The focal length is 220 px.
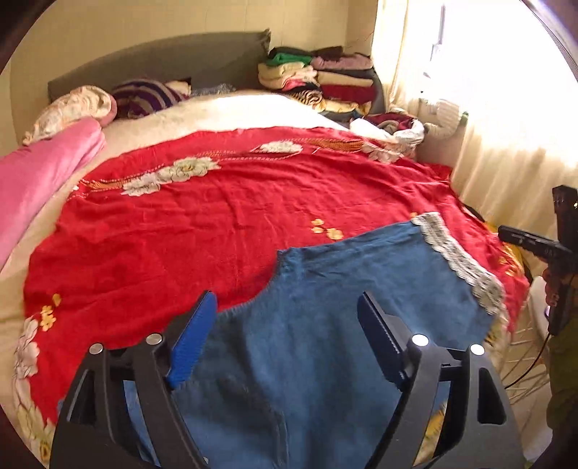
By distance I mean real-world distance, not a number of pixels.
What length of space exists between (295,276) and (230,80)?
1.95 m

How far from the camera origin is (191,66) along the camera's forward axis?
1279mm

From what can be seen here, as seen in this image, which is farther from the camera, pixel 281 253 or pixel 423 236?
pixel 423 236

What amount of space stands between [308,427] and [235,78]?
82.62 inches

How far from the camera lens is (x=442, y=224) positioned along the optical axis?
29.8 cm

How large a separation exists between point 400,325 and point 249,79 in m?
2.08

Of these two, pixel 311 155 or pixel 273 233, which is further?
pixel 311 155

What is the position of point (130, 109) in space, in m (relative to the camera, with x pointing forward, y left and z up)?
(0.938, 0.972, 0.797)

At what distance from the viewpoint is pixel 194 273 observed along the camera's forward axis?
229 millimetres

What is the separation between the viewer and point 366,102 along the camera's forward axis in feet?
4.91

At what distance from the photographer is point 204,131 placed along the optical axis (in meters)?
0.57

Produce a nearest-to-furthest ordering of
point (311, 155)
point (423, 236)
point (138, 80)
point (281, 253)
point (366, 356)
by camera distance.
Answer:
point (366, 356), point (281, 253), point (423, 236), point (311, 155), point (138, 80)

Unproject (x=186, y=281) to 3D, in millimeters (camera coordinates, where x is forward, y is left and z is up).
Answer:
(220, 110, -46)

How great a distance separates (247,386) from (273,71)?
1.88m

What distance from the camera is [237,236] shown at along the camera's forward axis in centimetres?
27.6

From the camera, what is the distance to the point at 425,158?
4.505ft

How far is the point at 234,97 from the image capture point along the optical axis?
1.15 metres
